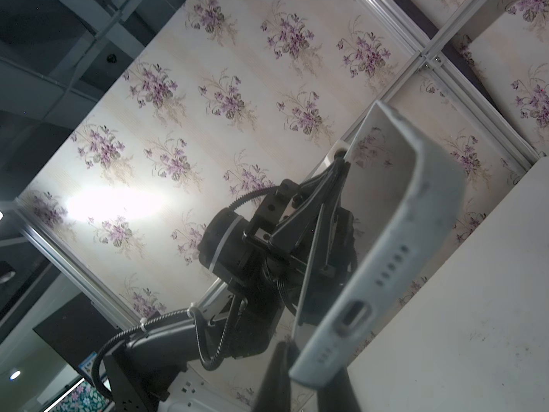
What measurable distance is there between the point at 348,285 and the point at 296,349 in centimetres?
3.8

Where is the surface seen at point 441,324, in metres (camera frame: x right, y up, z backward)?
(0.341, -0.226, -0.496)

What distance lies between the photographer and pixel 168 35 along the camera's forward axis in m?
0.73

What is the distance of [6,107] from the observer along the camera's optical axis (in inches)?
81.80

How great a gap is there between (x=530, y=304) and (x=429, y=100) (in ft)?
1.67

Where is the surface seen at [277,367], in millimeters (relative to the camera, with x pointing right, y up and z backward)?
(2, -45, -78)

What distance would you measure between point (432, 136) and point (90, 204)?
0.95 m

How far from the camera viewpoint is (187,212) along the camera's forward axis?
29.62 inches

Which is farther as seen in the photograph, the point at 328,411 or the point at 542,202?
the point at 542,202

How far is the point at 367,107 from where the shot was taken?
2.254 feet

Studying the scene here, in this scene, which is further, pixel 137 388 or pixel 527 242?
pixel 527 242

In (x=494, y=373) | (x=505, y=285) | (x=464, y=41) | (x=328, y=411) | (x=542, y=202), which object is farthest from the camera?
(x=464, y=41)

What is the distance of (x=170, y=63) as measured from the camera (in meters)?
0.74

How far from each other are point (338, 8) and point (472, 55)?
14.35 inches

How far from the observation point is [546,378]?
0.965ft

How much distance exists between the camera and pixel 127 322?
750 millimetres

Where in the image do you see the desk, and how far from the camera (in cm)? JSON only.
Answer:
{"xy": [529, 258], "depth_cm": 42.8}

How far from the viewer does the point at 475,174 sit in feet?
2.17
